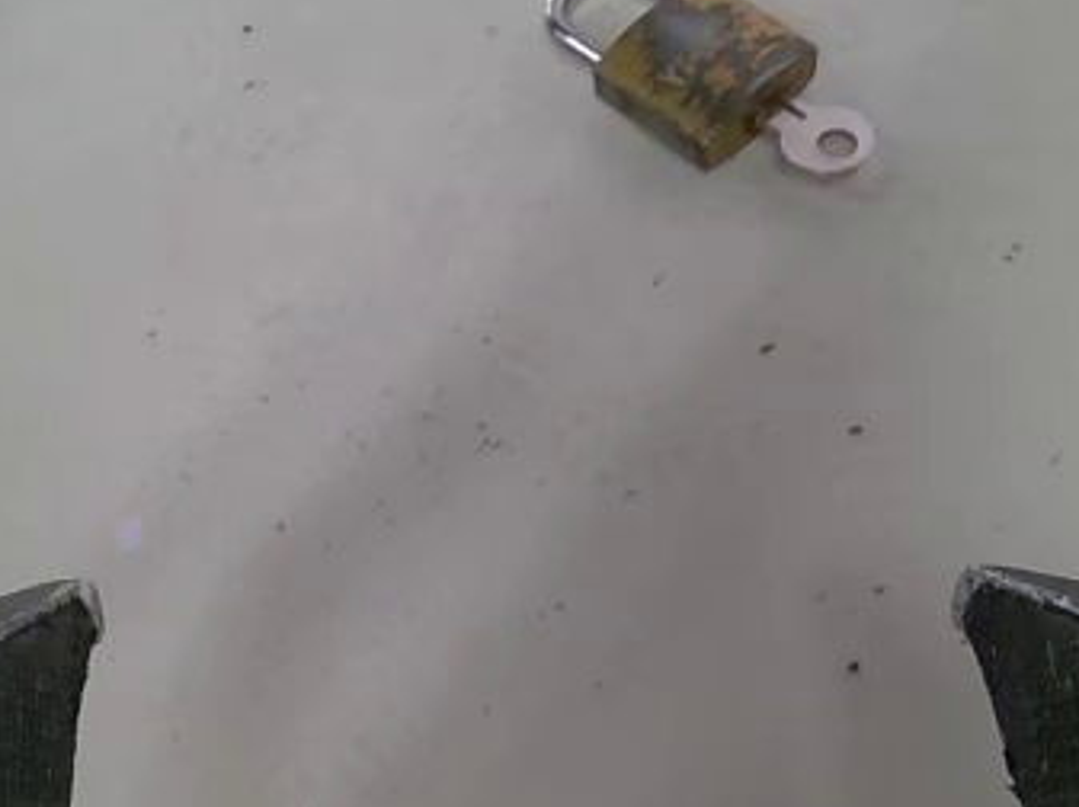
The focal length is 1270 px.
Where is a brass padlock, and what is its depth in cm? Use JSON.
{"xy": [709, 72], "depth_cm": 15.3}
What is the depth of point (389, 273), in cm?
15.9
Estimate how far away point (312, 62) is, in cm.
17.5
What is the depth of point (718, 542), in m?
0.13
